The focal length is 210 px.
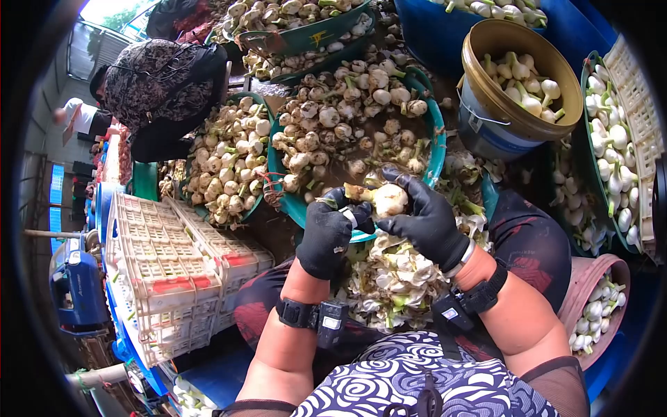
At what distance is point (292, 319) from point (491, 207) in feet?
1.976

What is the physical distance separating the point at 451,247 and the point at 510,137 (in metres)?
0.385

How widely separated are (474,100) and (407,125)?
22.5 cm

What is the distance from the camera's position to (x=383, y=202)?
27.5cm

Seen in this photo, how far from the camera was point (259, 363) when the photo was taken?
223 millimetres

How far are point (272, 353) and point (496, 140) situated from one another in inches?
26.16

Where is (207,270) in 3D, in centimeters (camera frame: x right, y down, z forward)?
(-41.7, 19.1, 53.3)

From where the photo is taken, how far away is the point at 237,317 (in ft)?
1.002

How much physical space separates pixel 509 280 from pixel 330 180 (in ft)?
1.824

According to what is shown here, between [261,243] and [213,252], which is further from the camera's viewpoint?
[261,243]

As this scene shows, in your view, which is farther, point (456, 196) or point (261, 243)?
point (261, 243)

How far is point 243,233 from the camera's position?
32.79 inches

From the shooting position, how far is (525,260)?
0.700 ft

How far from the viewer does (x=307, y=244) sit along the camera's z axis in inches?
10.63

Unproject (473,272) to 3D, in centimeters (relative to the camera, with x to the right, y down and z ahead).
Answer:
(15.1, 7.6, 20.9)

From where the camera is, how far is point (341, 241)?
0.847ft

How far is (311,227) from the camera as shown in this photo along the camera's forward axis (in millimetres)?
271

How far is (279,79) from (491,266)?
2.783ft

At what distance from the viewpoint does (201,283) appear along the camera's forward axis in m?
0.468

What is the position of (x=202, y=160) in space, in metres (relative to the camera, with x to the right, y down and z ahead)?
(-0.554, -0.185, 0.689)
